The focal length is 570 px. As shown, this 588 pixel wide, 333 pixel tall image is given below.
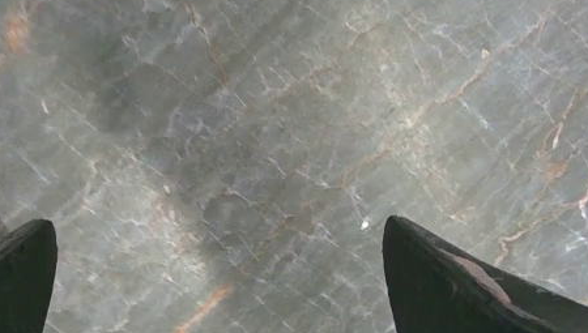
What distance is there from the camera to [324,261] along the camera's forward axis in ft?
1.015

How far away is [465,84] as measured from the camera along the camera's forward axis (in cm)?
30.0

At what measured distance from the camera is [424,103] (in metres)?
0.298

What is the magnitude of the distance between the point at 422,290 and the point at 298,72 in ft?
0.581

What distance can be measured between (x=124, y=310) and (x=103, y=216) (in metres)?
0.054

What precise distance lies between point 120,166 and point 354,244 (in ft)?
0.428

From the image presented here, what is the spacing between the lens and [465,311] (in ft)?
0.325

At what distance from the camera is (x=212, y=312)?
30.4cm

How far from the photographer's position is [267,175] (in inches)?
11.45

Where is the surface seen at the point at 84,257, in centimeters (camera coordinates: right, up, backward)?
(-10.9, -4.8, -28.2)

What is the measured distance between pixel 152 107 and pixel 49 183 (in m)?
0.064

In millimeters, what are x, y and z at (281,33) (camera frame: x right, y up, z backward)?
(-7, 65, -274)

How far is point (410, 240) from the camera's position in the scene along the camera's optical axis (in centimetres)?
12.9

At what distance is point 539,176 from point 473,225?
0.141 feet

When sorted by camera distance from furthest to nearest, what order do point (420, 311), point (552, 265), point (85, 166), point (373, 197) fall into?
point (552, 265), point (373, 197), point (85, 166), point (420, 311)

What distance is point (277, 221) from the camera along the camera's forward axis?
0.979ft

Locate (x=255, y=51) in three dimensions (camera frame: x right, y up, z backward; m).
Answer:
(-0.019, 0.056, -0.274)

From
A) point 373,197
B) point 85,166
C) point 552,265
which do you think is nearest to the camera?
point 85,166

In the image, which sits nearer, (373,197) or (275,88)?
(275,88)

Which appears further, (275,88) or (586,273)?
(586,273)

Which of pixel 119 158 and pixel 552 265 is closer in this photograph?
pixel 119 158

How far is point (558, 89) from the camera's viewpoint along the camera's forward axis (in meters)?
0.311

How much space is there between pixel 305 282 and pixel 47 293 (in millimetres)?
188
